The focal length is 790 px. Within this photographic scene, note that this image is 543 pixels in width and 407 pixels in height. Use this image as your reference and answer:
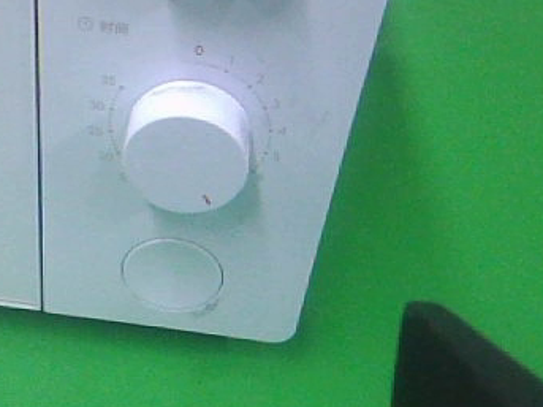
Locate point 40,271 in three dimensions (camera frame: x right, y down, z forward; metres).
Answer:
(-0.081, 0.024, 0.273)

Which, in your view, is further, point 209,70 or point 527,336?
point 527,336

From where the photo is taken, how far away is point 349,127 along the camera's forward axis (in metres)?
0.234

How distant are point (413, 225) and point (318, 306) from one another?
0.076 m

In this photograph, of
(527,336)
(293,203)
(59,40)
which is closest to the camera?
(59,40)

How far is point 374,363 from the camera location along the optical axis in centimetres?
32.0

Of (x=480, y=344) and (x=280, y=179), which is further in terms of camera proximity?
(x=280, y=179)

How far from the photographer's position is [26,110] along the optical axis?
0.742 feet

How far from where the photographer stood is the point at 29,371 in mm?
286

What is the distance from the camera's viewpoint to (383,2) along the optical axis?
20.9 cm

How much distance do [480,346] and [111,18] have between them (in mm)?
136

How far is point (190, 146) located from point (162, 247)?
5.8 cm

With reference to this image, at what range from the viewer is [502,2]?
586mm

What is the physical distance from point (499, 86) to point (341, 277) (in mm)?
209

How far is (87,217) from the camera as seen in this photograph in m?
0.254

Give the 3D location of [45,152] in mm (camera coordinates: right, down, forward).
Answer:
(-69, -15, 237)

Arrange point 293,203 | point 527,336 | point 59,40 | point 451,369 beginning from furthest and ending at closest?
1. point 527,336
2. point 293,203
3. point 59,40
4. point 451,369

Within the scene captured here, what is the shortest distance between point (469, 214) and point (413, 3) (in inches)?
8.58

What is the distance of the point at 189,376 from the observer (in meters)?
0.297

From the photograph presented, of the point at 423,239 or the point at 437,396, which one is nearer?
the point at 437,396

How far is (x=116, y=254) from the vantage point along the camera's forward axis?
0.266 metres

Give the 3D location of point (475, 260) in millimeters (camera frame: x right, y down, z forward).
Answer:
(91, 25, 376)
